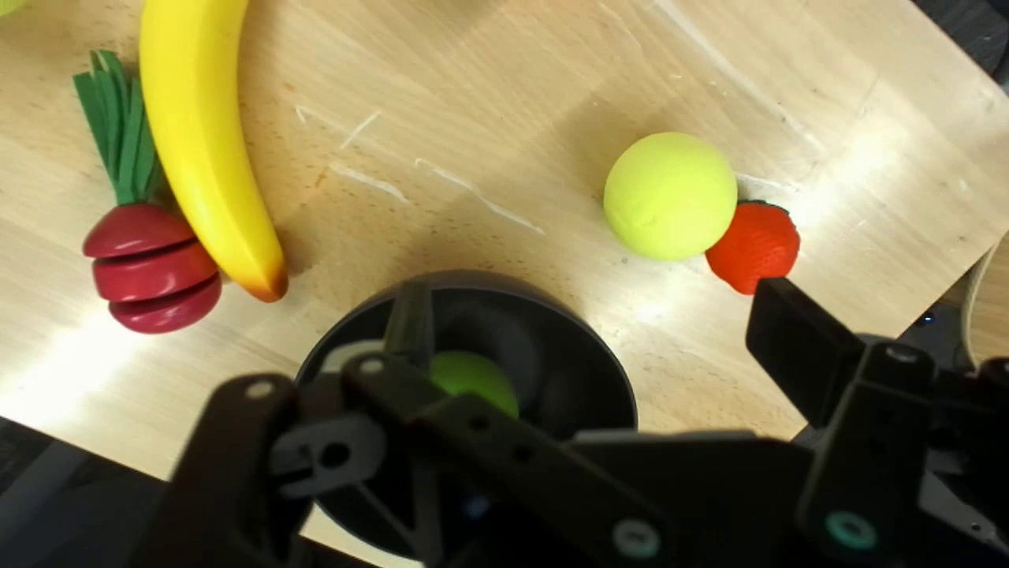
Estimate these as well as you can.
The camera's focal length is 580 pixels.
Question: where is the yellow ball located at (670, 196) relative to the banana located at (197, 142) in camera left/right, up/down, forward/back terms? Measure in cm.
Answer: 20.7 right / 2.3 down / 0.2 forward

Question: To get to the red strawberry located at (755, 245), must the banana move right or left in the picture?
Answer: right

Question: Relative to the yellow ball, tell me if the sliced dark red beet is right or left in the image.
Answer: left

